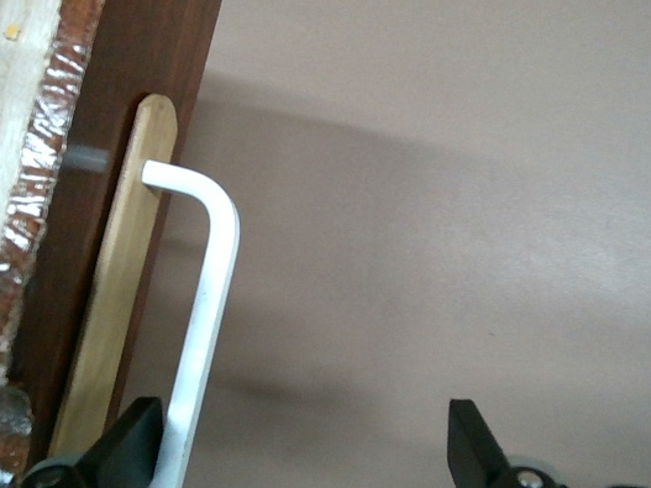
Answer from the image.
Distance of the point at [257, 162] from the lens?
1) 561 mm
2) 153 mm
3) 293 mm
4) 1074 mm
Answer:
3)
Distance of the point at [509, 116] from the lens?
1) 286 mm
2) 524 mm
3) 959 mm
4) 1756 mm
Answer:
1)
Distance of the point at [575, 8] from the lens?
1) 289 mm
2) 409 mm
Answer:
1)
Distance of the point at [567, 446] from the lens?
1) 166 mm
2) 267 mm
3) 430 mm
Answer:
2)
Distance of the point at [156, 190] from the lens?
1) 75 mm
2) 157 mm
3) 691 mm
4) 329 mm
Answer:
2)
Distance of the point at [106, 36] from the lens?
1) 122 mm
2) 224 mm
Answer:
1)
